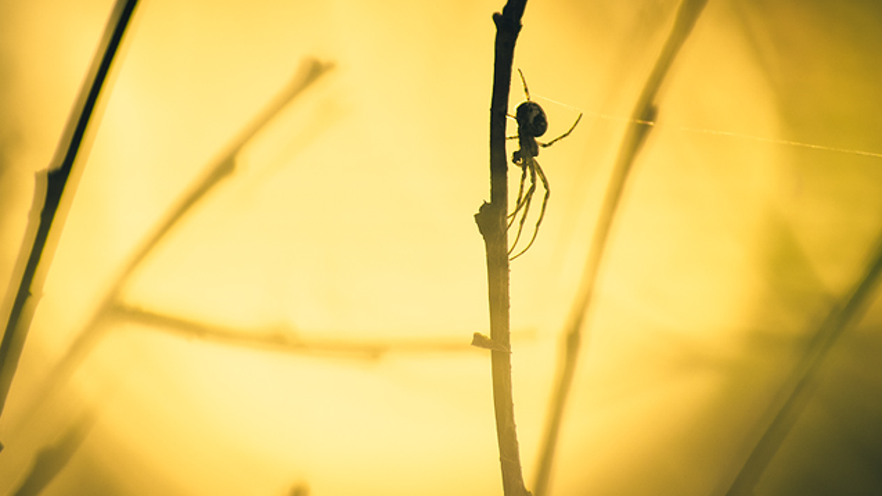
From the camera's viewpoint, the farther of the blurred branch @ (x=598, y=245) and the spider is the blurred branch.
The small side branch @ (x=281, y=337) appears at a camera distance of 7.6 cm.
Relative to the camera, the point at (x=380, y=196) sits at a depth of 7.8 cm.
The z-distance from the camera to the point at (x=245, y=276) is 7.7 cm.
